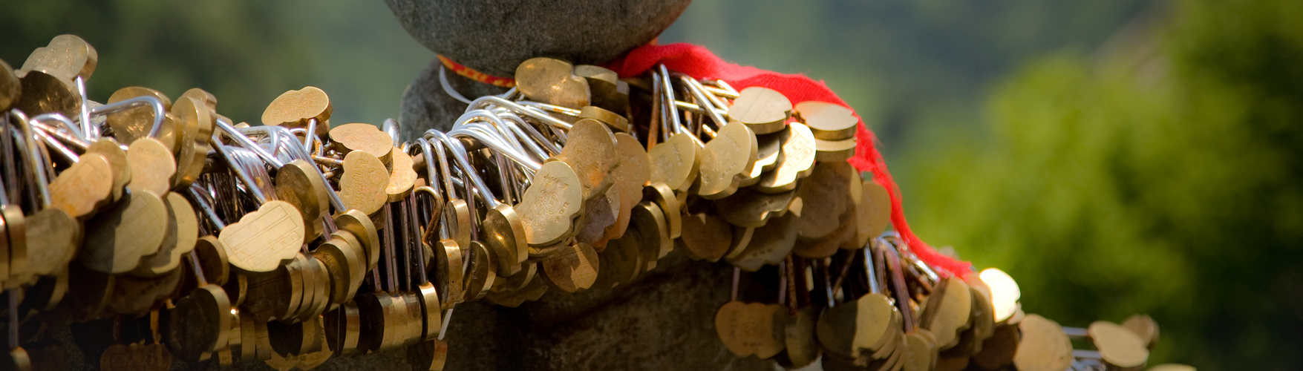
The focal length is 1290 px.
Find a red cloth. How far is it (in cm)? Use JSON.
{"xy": [795, 93], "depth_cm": 79.3}
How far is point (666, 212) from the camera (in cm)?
68.5
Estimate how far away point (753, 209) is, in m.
0.713
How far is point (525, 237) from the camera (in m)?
0.619
